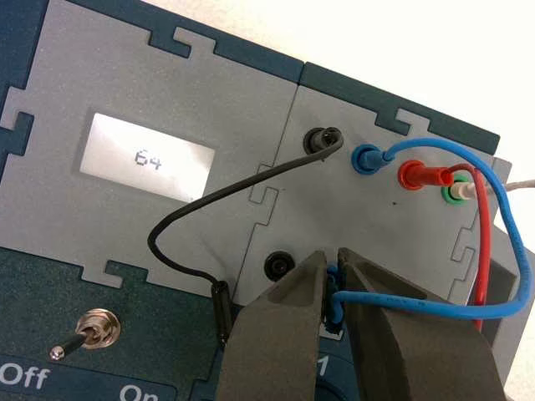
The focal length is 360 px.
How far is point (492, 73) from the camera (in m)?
0.219
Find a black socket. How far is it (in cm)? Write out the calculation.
Location: (280, 263)
Edges: (265, 274), (289, 254)
Apparent span = sqrt((289 - 265)^2 + (274 - 254)^2) = 31 px
True span: about 1.4 cm
Depth = focal length * true span / apparent span = 360 * 1.4 / 31 = 16.3 cm
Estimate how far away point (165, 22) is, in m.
0.143
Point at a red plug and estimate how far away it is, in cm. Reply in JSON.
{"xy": [418, 175], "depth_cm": 15.4}
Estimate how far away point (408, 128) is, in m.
0.163
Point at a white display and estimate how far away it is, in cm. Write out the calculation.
Location: (135, 156)
Edges: (87, 141), (207, 176)
Apparent span = sqrt((207 - 87)^2 + (176 - 141)^2) = 125 px
True span: about 4.9 cm
Depth = focal length * true span / apparent span = 360 * 4.9 / 125 = 14.1 cm
